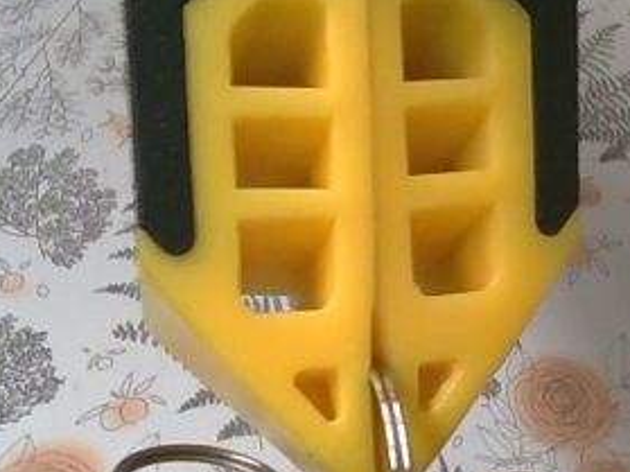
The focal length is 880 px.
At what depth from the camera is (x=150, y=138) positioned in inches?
3.67

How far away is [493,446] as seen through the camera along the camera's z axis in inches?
13.10

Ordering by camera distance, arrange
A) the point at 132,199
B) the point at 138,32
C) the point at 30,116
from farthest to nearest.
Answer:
the point at 30,116 > the point at 132,199 > the point at 138,32

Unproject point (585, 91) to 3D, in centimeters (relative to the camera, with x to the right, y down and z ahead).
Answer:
(14.7, -7.8, 46.3)

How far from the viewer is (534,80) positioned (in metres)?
0.102

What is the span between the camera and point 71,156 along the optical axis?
424 millimetres

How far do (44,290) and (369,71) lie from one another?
30.6 centimetres

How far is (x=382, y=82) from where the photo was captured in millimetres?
97

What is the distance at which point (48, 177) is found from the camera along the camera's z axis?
41.6 cm

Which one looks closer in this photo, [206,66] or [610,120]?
[206,66]

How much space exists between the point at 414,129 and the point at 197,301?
0.102 feet

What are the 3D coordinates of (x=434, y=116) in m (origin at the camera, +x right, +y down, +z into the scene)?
(0.014, -0.014, 0.101)

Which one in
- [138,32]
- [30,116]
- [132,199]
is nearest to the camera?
[138,32]

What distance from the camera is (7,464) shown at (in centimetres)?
32.8

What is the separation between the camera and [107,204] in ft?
1.332

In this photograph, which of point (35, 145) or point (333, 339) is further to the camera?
point (35, 145)

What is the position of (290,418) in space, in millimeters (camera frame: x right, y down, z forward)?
(-2, 20, 98)

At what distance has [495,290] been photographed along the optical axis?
103 mm

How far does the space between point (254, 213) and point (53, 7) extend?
0.439m

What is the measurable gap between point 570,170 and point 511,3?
21 mm

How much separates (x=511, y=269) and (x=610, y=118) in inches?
14.89

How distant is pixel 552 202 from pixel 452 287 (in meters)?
0.018

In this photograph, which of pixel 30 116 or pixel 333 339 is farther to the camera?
pixel 30 116
